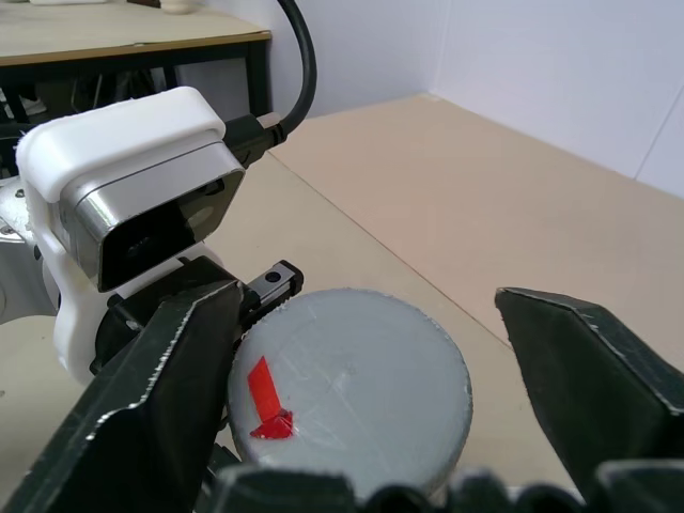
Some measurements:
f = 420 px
Prompt: what depth is pixel (343, 228) at
Response: Maybe 458mm.

Prompt: what depth is the lid located at (353, 374) at
Response: Maybe 86mm.

Prompt: what depth is pixel (277, 168) at
Response: Maybe 565mm.

Prompt: what depth is pixel (357, 232) at
Response: Maybe 453mm.

Prompt: what depth is pixel (281, 348) at
Response: Maybe 83mm.

